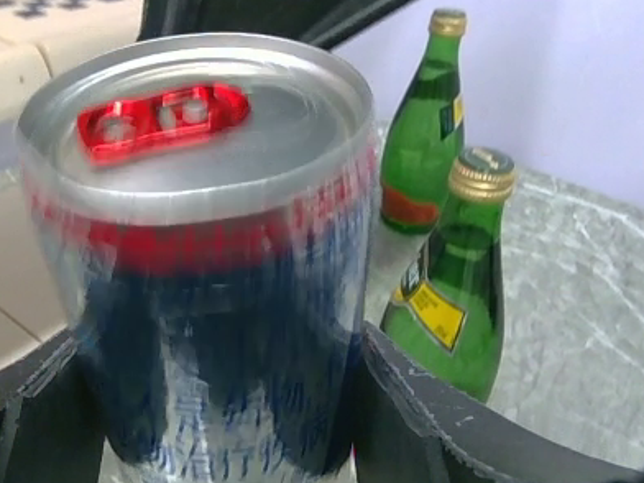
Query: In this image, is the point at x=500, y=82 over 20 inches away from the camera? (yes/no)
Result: yes
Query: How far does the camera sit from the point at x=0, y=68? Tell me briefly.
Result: The point at x=0, y=68 has a depth from the camera of 9.4 inches.
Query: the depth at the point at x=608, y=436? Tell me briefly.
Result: Relative to the camera, the point at x=608, y=436 sits at a depth of 16.4 inches.
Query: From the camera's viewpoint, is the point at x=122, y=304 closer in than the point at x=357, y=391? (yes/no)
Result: yes
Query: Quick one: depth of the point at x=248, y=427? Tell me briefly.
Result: The point at x=248, y=427 appears at a camera distance of 4.0 inches.
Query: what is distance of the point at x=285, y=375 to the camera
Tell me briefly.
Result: The point at x=285, y=375 sits 3.8 inches from the camera.
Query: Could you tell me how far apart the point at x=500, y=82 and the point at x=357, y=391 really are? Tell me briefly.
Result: The distance of the point at x=500, y=82 from the point at x=357, y=391 is about 26.3 inches.
